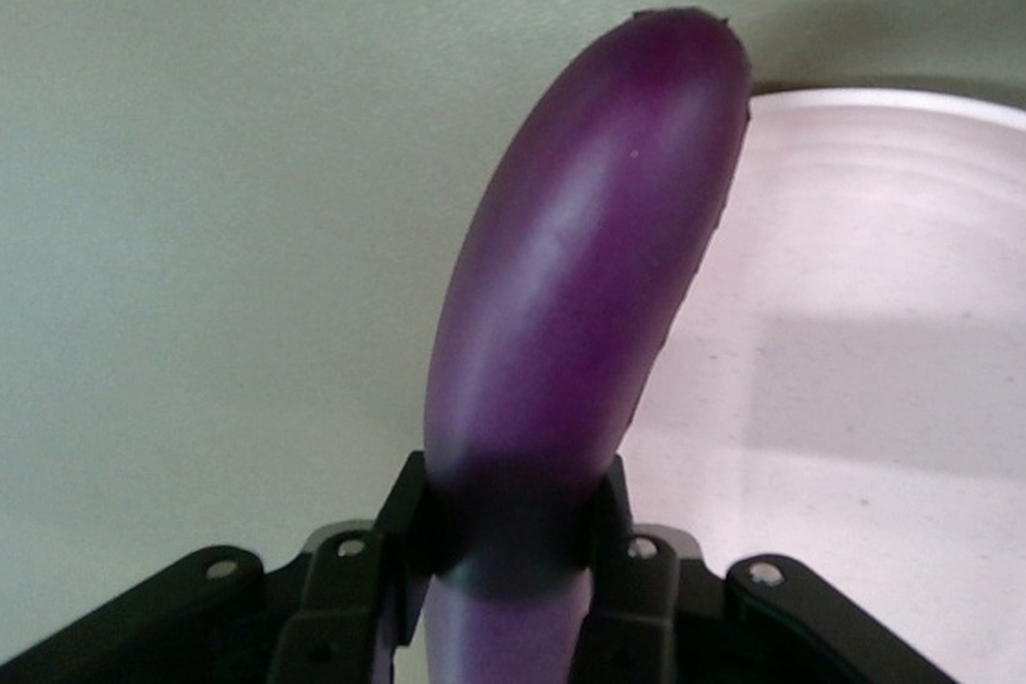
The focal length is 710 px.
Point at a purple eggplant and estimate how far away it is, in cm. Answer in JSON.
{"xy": [595, 222], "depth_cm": 9.6}
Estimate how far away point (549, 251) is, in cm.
9.8
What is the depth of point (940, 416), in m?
0.169
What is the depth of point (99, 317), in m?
0.273
